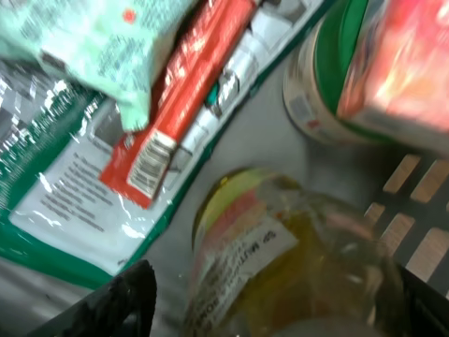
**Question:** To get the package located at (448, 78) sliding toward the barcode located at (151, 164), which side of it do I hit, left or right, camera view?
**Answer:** Right.

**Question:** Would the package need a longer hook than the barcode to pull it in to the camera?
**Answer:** No.

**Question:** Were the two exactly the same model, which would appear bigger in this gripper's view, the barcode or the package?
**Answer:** The package.

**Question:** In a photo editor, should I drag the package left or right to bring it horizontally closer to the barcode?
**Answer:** Left.

